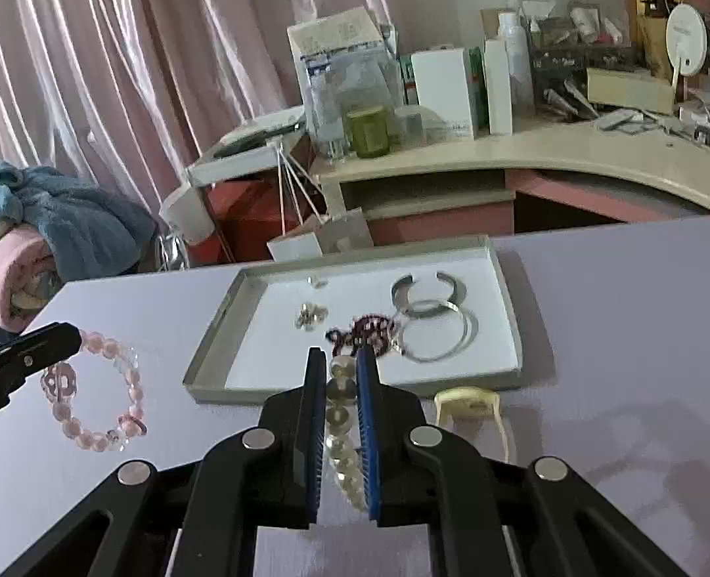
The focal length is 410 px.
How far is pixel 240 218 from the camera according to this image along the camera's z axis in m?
0.828

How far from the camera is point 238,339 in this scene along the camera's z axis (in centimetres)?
42.1

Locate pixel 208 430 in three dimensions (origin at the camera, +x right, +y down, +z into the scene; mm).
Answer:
(-129, 129, 330)

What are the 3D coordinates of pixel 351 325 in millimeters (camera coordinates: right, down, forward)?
(-4, 37, 401)

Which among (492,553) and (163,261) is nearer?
(492,553)

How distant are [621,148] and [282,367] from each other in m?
0.704

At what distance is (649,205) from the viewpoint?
55.0cm

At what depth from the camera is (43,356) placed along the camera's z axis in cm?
16.0

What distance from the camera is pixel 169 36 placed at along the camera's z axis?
87.3 cm

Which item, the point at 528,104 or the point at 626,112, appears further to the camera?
the point at 528,104

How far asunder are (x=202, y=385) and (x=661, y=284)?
0.458 meters

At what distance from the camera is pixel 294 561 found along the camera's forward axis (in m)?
0.226

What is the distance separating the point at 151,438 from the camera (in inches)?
13.08

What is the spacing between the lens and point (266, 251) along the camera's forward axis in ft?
2.819

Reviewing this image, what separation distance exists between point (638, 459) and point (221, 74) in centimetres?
120.5

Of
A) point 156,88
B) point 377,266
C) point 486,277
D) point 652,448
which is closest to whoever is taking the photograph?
point 652,448

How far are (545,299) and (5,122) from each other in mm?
1782

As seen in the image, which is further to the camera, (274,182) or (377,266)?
(274,182)

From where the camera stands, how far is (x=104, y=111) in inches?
39.47

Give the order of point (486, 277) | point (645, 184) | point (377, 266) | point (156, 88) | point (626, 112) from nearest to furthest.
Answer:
point (486, 277)
point (377, 266)
point (645, 184)
point (626, 112)
point (156, 88)

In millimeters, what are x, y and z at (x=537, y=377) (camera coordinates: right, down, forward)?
(147, 74, 300)

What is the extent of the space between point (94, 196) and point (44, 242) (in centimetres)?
29.1

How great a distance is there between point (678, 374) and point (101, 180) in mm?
1564
